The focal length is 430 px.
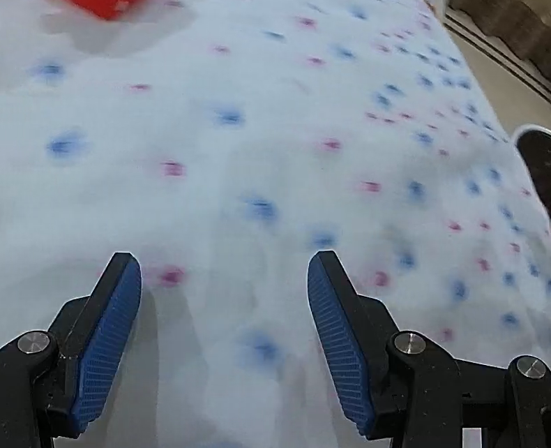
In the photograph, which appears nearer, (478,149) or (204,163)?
(204,163)

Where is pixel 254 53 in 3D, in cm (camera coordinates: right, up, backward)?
(-0.9, 8.6, -20.8)

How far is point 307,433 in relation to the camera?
123 mm

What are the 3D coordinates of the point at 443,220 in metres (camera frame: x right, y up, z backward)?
(0.081, 0.000, -0.197)

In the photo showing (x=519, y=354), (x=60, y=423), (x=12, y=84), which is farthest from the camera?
(x=519, y=354)

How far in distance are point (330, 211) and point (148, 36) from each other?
0.389ft

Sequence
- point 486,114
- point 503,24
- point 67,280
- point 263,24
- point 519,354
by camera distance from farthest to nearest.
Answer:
point 503,24 > point 486,114 > point 263,24 > point 519,354 > point 67,280

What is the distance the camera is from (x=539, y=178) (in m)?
0.392

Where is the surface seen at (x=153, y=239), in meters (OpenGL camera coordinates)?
(-0.040, -0.005, -0.137)

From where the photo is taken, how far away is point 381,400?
0.075 meters

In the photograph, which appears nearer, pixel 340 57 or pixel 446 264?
pixel 446 264

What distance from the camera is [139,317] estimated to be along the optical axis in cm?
12.3

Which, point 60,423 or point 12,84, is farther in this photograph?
point 12,84

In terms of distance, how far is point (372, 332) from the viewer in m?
0.091

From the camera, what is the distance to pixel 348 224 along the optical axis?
6.79 inches

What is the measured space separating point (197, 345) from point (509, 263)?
16.4 centimetres

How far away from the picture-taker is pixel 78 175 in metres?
0.137

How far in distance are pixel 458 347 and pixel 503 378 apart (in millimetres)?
88

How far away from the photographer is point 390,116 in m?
0.221

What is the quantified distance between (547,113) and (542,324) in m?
1.892

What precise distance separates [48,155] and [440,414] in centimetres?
14.1

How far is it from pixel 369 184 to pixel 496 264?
0.082 m

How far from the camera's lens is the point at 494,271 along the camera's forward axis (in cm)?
19.4
